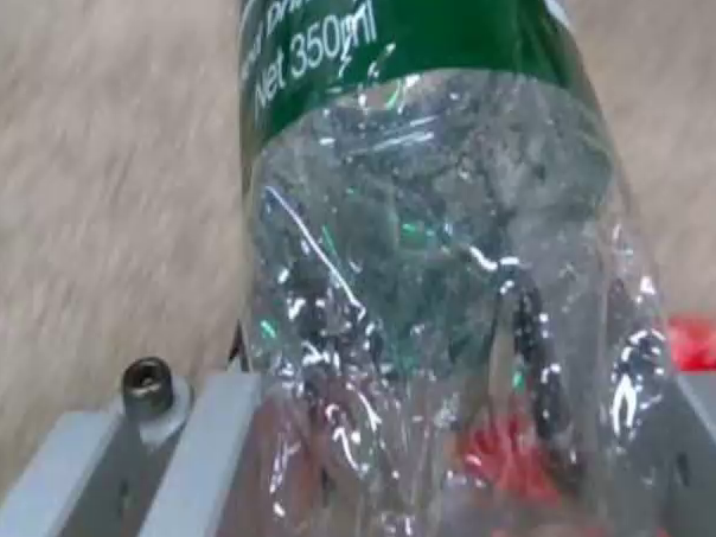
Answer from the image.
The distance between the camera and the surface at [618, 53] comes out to 23 cm.
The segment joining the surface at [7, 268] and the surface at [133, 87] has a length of 6 cm.
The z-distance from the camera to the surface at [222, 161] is 18 cm.
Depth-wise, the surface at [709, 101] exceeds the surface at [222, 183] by 5 cm.
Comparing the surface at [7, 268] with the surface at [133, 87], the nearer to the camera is the surface at [7, 268].
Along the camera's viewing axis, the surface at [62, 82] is 19 cm out.
